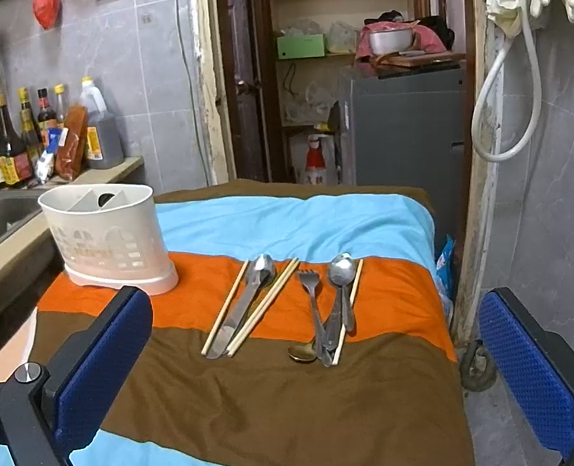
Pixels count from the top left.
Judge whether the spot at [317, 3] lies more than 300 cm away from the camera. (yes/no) No.
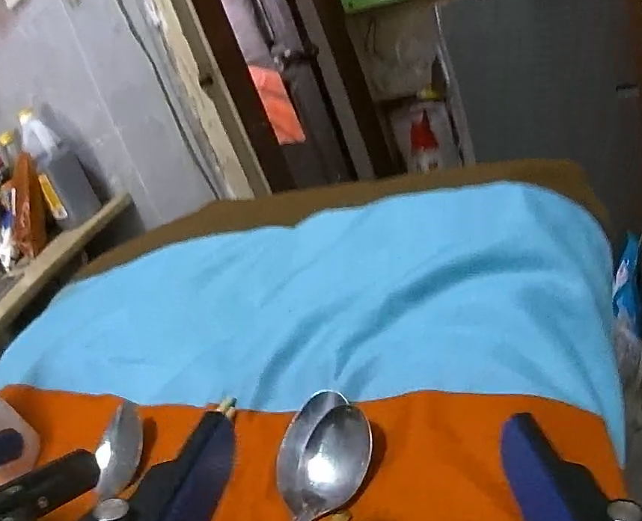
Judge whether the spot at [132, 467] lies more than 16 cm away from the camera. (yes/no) Yes.
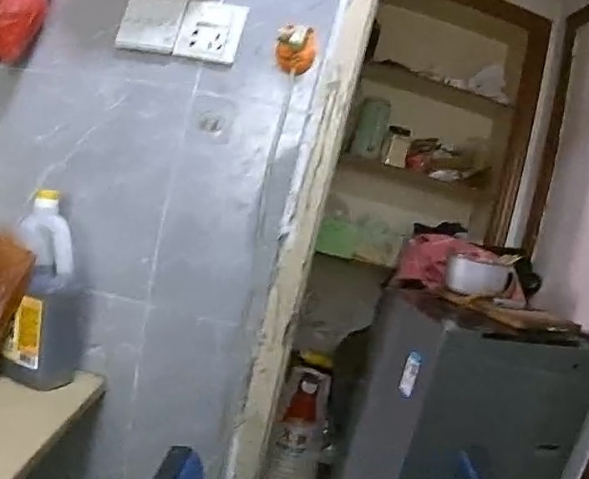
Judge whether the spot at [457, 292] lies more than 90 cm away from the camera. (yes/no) Yes.
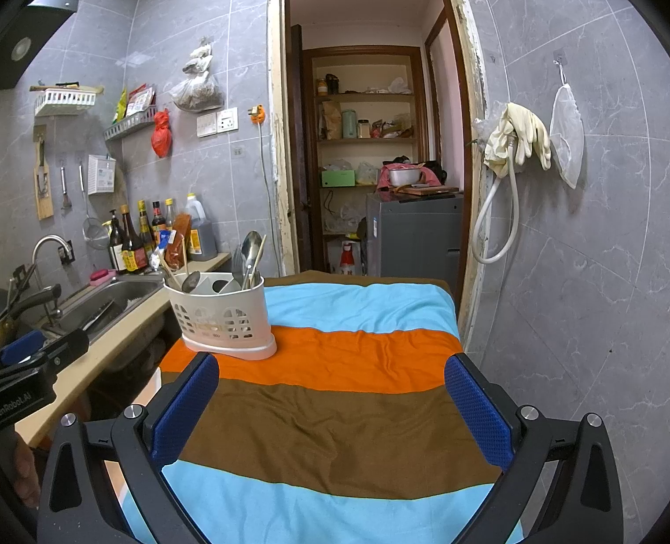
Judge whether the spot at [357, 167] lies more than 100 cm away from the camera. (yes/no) Yes.
